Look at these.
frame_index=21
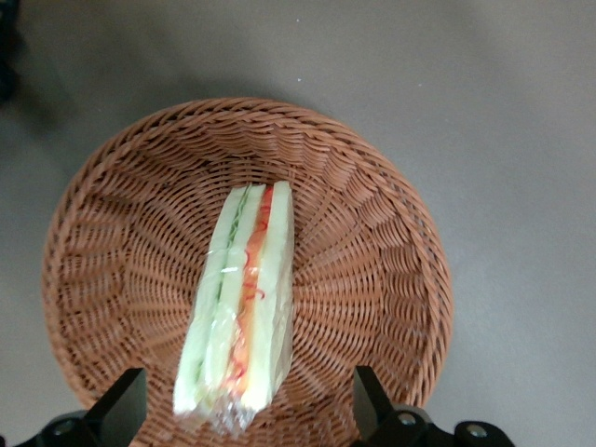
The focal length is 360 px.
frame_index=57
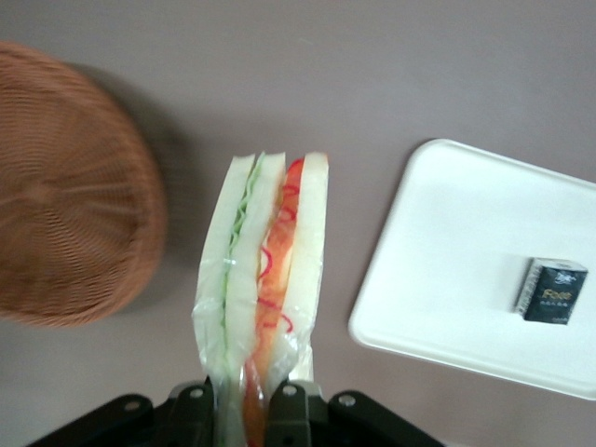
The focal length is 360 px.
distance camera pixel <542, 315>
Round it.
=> 0.42m
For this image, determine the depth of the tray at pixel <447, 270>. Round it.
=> 0.43m
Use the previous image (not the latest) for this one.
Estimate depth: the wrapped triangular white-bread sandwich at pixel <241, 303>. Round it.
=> 0.21m
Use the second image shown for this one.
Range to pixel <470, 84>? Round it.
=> 0.37m
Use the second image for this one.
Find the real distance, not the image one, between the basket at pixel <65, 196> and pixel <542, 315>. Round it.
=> 0.56m
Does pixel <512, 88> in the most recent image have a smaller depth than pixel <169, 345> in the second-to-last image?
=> Nope
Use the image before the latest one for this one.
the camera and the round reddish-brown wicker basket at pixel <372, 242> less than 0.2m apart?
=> Nope
